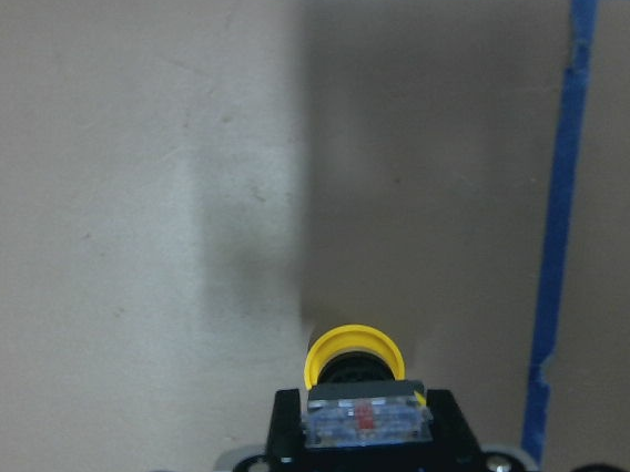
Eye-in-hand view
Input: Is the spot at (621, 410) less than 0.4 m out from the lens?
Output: yes
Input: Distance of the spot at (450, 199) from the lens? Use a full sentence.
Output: Measured from the camera, the spot at (450, 199) is 0.202 m away.
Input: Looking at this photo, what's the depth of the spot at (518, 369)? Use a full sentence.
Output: Relative to the camera, the spot at (518, 369) sits at a depth of 0.217 m.
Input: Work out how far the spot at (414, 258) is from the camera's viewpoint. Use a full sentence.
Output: From the viewpoint of this photo, the spot at (414, 258) is 0.206 m away.
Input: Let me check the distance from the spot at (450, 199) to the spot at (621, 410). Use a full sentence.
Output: As the crow flies, the spot at (450, 199) to the spot at (621, 410) is 0.123 m.
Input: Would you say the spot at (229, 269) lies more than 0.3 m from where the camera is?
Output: no
